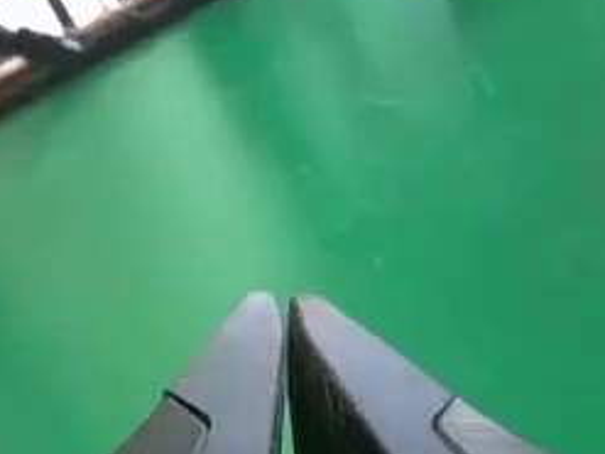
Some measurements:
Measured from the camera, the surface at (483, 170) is 13.7 inches away.
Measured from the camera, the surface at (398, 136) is 15.6 inches away.
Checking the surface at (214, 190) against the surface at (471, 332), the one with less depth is the surface at (471, 332).
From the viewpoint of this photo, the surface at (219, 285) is 13.9 inches away.
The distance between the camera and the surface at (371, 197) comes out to 14.4 inches.
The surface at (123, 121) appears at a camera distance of 22.0 inches.
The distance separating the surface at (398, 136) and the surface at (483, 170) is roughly 2.3 inches.
